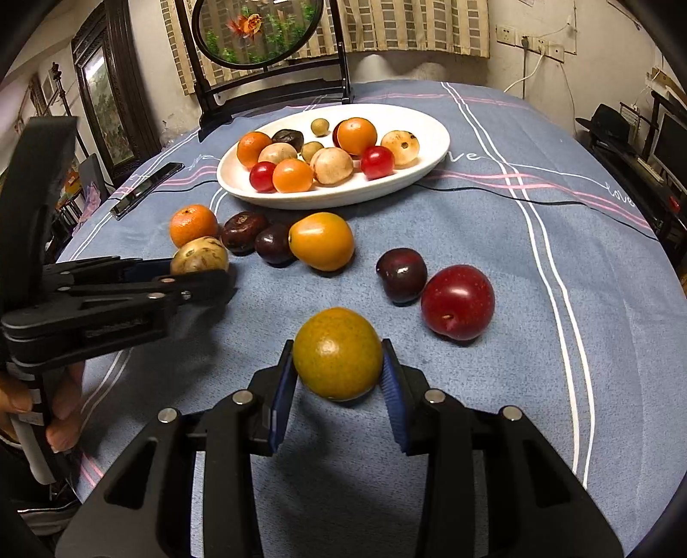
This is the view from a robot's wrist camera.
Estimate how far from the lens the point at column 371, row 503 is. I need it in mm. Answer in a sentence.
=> I'd estimate 84 mm.
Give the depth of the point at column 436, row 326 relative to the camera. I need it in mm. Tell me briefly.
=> Estimated at 124 mm.
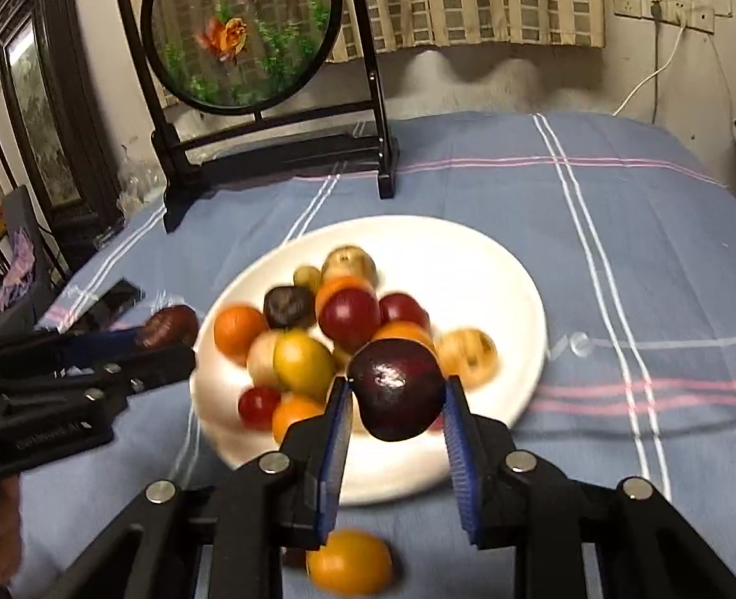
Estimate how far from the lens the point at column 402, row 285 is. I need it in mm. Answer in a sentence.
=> I'd estimate 325 mm.
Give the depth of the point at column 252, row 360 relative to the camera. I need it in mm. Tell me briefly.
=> Estimated at 262 mm.
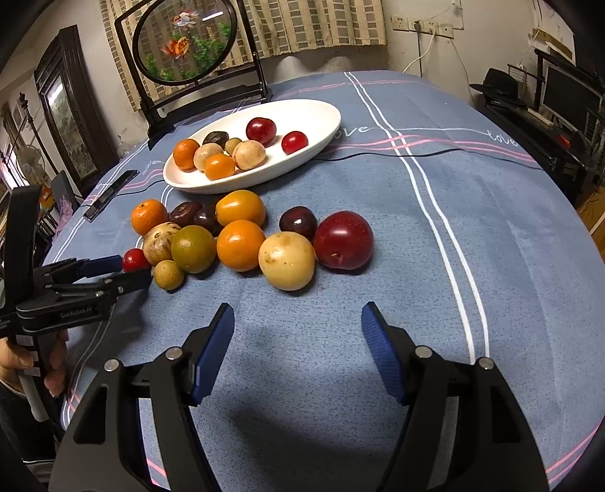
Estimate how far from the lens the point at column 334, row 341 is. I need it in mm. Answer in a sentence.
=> I'd estimate 127 mm.
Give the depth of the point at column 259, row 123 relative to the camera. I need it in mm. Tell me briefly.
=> Estimated at 271 mm.
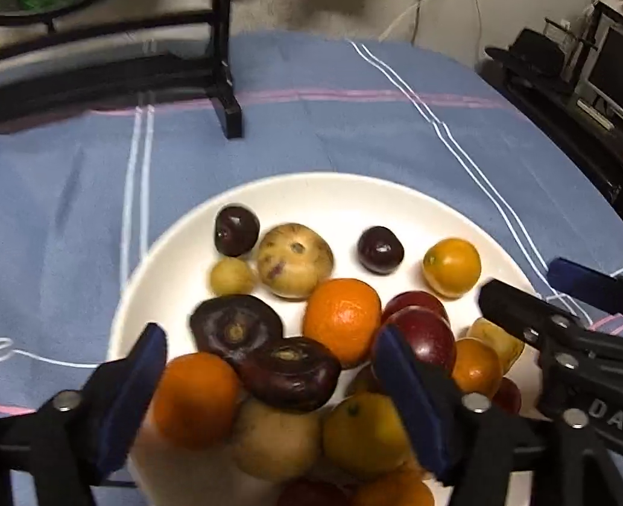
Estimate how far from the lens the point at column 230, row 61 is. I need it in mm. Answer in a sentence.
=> I'd estimate 425 mm.
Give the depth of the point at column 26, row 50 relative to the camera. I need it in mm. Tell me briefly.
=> Estimated at 232 mm.
